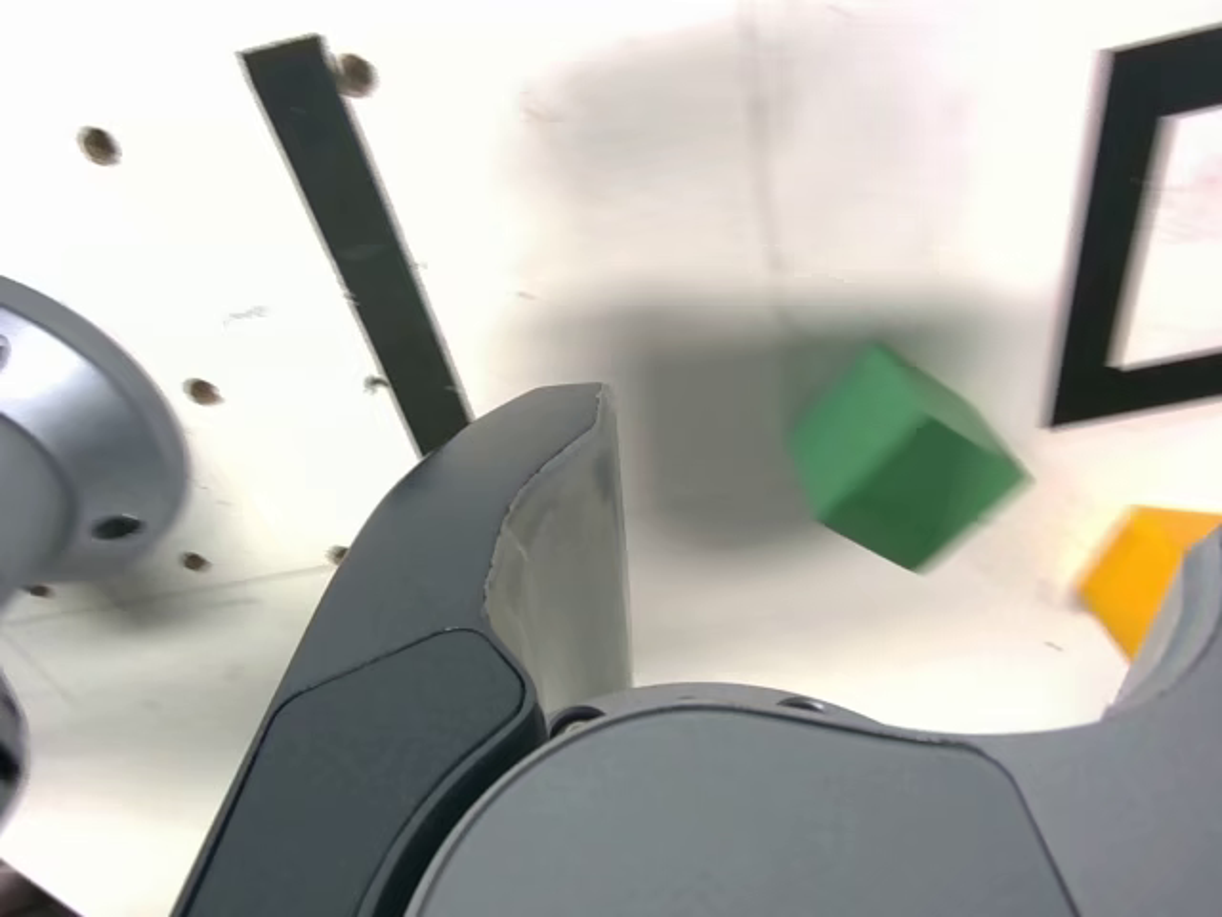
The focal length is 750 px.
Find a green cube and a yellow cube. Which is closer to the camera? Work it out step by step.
Green cube: at (898, 459), depth ≈ 18.4 cm
Yellow cube: at (1142, 574), depth ≈ 24.4 cm
Compare the depths: 18.4 < 24.4
Closer: green cube
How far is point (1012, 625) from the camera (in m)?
0.282
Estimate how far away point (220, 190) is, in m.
0.179
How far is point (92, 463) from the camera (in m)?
0.204
